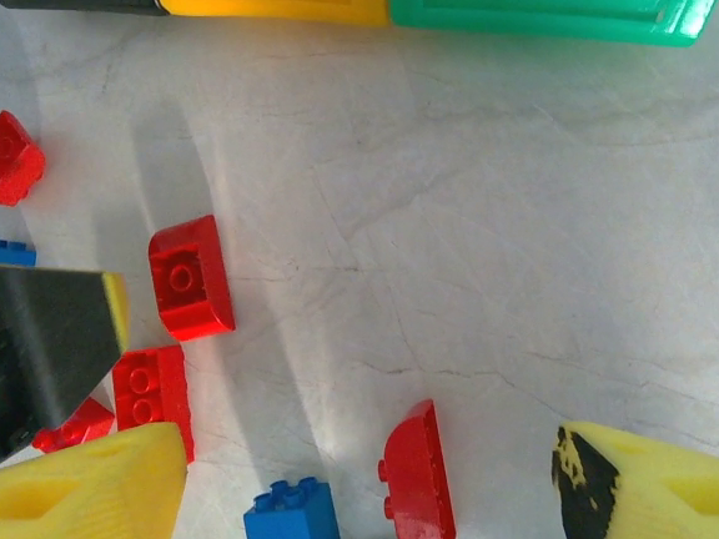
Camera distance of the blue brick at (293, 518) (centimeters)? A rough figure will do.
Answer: 22 cm
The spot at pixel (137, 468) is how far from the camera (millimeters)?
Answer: 77 mm
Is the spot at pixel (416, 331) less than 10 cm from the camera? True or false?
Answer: False
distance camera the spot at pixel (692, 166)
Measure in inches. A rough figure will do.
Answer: 8 in
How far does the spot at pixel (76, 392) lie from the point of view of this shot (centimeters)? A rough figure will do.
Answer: 18 cm
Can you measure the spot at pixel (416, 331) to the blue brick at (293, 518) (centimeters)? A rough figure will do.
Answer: 10 cm
